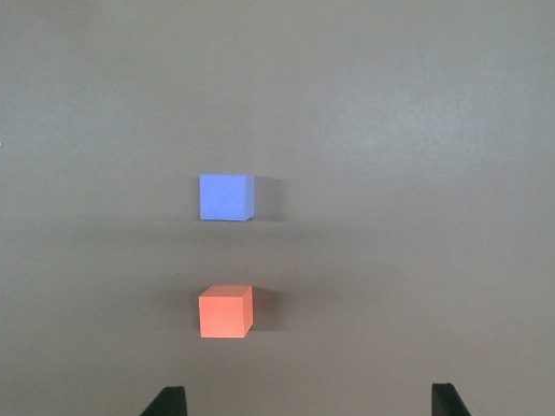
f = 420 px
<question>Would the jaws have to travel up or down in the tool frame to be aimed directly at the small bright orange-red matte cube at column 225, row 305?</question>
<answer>In the gripper's own frame, pointing straight at the small bright orange-red matte cube at column 225, row 305 requires the gripper to move down.</answer>
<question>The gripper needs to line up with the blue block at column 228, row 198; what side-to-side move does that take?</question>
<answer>12.9cm left to line up with the blue block at column 228, row 198.</answer>
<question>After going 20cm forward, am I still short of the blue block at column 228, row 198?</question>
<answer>Yes.</answer>
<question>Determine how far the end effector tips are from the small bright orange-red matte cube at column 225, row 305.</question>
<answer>44.2cm away.</answer>
